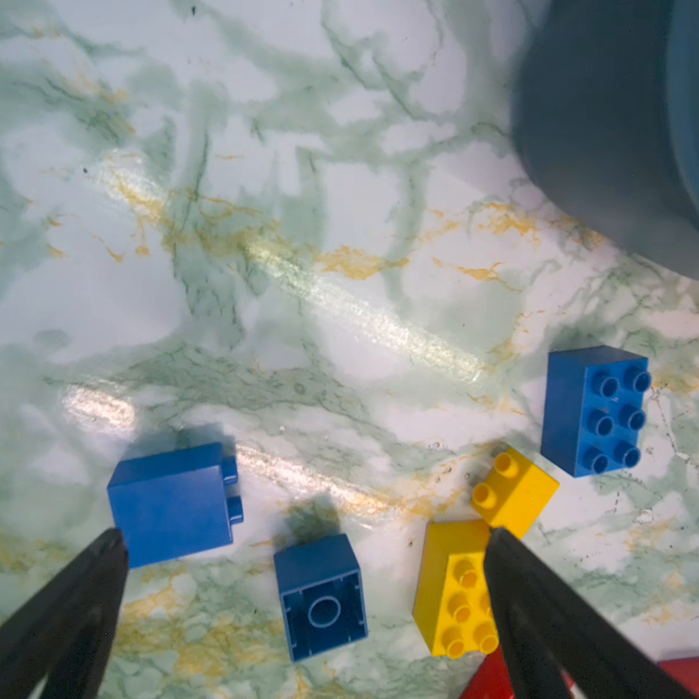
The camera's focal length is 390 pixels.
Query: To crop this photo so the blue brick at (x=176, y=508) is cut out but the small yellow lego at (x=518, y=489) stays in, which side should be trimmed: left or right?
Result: left
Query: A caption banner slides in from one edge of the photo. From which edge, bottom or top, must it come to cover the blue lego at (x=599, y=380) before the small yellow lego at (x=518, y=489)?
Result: top
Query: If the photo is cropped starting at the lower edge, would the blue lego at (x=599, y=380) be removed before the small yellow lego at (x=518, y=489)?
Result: no
